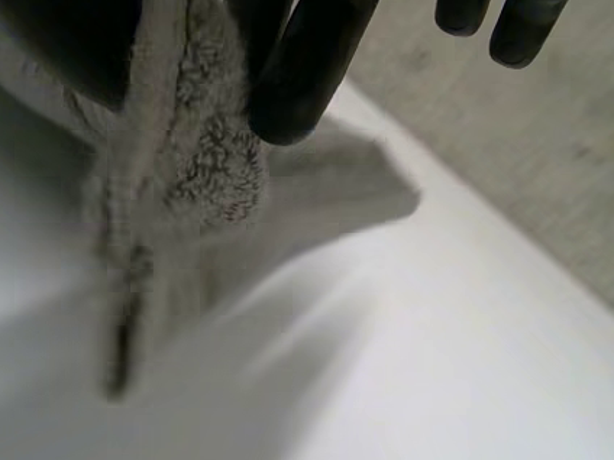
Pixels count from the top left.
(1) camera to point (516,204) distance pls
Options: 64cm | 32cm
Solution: 64cm
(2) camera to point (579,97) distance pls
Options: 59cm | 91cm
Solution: 59cm
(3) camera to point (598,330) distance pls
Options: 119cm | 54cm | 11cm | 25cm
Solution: 54cm
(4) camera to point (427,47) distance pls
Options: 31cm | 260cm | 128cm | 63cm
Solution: 63cm
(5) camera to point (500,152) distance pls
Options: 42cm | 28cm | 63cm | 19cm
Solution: 63cm
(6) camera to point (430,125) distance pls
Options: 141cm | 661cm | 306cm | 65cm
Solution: 65cm
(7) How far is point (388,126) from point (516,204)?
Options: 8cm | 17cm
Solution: 17cm
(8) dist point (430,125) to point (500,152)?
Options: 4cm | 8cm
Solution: 8cm
